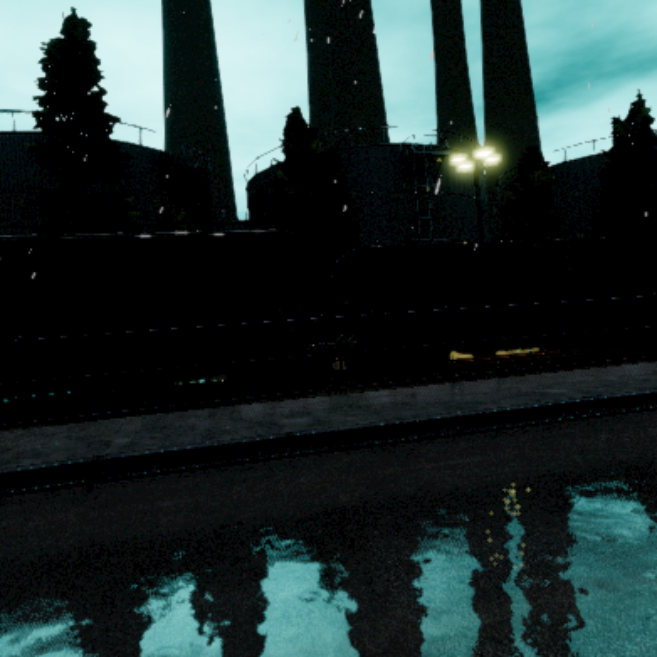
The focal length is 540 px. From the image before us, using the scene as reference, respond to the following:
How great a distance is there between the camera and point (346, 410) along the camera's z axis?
1145 cm

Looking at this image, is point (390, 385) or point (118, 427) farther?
point (390, 385)

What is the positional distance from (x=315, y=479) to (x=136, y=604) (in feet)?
10.9

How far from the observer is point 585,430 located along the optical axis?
28.7 feet

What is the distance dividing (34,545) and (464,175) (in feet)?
116

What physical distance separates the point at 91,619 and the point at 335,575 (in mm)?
1780

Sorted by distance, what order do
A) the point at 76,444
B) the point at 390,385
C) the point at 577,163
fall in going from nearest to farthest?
1. the point at 76,444
2. the point at 390,385
3. the point at 577,163

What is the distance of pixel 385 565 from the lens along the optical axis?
434 centimetres

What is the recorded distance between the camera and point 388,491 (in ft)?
20.8

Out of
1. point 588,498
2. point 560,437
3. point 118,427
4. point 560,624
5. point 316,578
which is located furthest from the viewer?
point 118,427

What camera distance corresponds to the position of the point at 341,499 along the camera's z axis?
617 cm

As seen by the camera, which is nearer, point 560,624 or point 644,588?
point 560,624

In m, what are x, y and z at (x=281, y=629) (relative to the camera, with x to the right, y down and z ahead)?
(-0.30, 1.97, 3.53)

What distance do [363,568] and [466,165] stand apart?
25.5 meters

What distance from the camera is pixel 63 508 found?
6830 millimetres

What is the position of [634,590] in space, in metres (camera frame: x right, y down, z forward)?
(2.09, 1.79, 3.60)

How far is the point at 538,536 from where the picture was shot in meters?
4.63

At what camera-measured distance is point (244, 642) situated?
3.42 metres

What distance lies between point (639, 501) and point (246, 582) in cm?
389

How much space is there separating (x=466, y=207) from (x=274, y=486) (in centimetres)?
3259

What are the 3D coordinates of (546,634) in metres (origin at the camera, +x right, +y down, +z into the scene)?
(1.32, 1.84, 3.19)

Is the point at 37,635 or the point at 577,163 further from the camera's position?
the point at 577,163

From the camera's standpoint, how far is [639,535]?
4478 millimetres
